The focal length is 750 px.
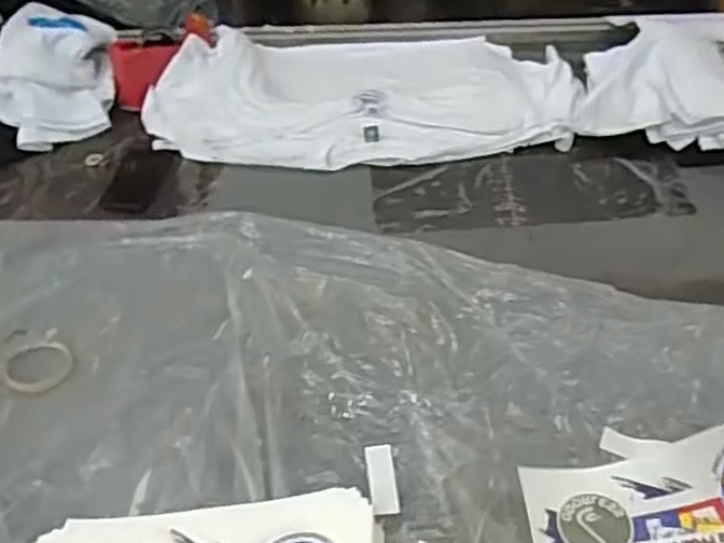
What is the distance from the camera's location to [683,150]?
1313 millimetres

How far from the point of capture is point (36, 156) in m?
1.382

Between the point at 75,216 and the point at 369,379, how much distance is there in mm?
619

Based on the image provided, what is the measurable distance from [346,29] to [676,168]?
30.65 inches

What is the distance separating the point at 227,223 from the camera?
118.3cm

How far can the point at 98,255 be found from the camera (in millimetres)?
1176

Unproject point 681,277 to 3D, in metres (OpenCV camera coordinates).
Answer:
(0.491, 0.008, 1.112)

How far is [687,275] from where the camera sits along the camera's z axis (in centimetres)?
111.4

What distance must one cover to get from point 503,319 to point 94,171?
2.479 ft

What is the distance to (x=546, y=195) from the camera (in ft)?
4.105

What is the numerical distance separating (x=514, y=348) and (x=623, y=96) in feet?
2.024

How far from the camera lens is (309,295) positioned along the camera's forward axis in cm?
106.8

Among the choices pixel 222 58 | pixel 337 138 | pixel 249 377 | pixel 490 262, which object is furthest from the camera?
pixel 222 58

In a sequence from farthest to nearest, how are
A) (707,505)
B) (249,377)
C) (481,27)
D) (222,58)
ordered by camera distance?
(481,27), (222,58), (249,377), (707,505)

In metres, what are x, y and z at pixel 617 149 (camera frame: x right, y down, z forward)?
(0.464, -0.222, 1.338)

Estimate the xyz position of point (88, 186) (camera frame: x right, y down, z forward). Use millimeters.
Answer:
(-451, -138, 1326)

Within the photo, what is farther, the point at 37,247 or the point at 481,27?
the point at 481,27

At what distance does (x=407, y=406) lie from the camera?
0.922m

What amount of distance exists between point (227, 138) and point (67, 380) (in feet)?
1.757

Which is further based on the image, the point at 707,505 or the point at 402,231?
the point at 402,231

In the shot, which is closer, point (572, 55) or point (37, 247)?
point (37, 247)

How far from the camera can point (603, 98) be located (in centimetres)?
136.8

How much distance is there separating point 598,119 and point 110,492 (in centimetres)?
100.2
